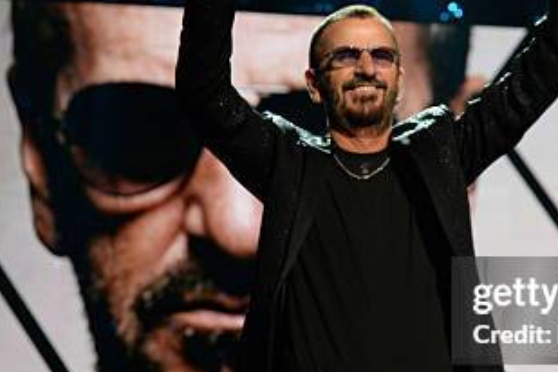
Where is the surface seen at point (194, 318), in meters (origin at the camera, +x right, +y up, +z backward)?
(-0.55, -0.86, -9.03)

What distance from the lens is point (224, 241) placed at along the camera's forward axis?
914 centimetres

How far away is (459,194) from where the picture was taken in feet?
8.20

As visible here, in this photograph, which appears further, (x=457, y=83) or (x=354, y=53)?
(x=457, y=83)

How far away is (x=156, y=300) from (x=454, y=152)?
662cm

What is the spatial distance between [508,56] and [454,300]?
704 centimetres

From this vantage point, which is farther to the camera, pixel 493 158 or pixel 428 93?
pixel 428 93

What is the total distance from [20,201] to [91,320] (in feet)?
2.92

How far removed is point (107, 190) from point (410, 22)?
2.31 m

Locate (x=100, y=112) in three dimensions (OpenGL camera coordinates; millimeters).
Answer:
(-1168, 479, -9122)

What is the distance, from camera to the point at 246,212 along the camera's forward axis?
30.1ft

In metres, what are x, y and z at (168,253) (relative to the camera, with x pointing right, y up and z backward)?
(-0.72, -0.44, -9.10)

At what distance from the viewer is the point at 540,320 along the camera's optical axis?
8441 mm

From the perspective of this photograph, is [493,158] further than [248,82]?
No

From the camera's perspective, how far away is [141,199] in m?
9.12

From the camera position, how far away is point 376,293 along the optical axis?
2394 mm

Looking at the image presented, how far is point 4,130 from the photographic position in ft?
29.6

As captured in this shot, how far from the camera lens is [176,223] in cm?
913

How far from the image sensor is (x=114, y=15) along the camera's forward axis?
914cm

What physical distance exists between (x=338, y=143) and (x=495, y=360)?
496 mm

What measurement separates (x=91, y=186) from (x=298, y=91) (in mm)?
1498
